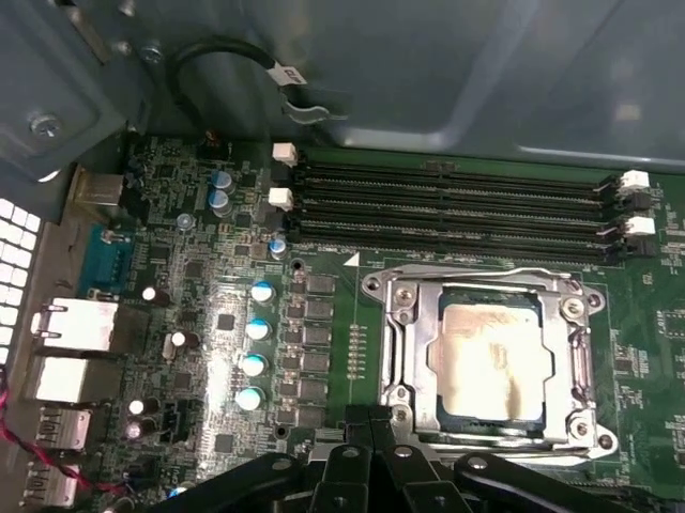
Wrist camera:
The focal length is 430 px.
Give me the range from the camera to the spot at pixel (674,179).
19.4 centimeters

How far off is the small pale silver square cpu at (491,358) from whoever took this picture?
16.4 centimeters

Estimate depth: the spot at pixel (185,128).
18.6 centimeters

